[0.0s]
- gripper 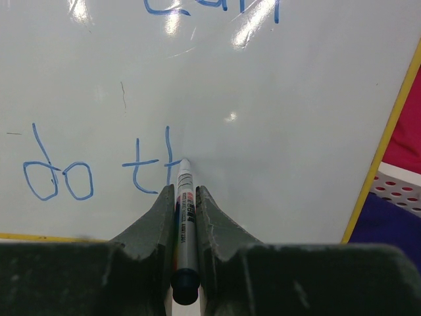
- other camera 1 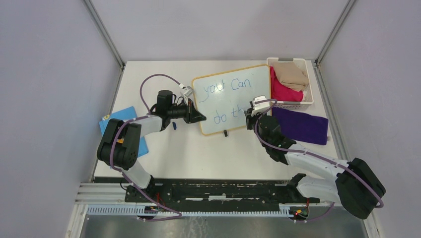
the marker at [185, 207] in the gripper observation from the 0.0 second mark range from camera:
12cm
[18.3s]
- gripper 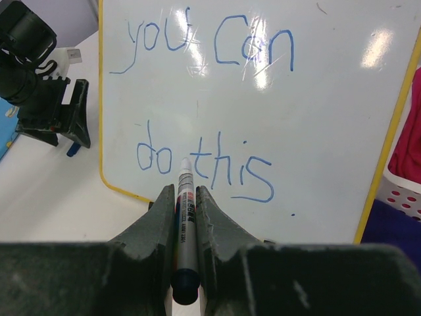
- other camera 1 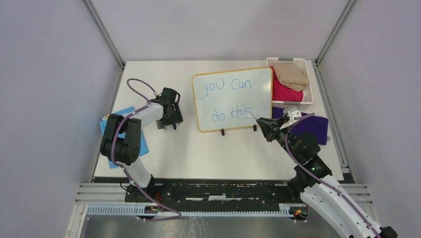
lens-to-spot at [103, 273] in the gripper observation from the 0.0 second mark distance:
4cm
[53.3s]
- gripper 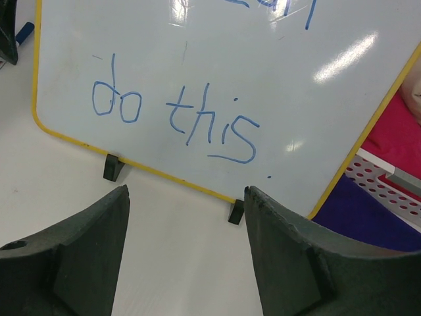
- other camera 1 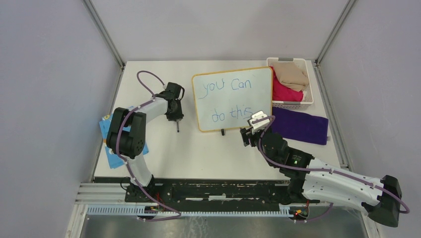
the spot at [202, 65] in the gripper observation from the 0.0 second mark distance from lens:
19cm
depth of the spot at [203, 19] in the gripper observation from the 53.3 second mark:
26cm
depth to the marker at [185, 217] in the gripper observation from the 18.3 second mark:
12cm
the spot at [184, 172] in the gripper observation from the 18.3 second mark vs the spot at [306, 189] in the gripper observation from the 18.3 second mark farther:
the spot at [306, 189] in the gripper observation from the 18.3 second mark
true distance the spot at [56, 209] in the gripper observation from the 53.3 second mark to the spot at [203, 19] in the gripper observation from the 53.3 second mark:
26cm
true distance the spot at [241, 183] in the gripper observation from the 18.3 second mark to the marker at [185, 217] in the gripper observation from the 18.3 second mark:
21cm
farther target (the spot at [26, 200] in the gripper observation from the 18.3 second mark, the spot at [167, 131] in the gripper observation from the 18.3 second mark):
the spot at [26, 200] in the gripper observation from the 18.3 second mark
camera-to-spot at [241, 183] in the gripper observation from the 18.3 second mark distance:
33cm
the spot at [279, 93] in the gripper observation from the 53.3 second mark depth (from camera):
28cm
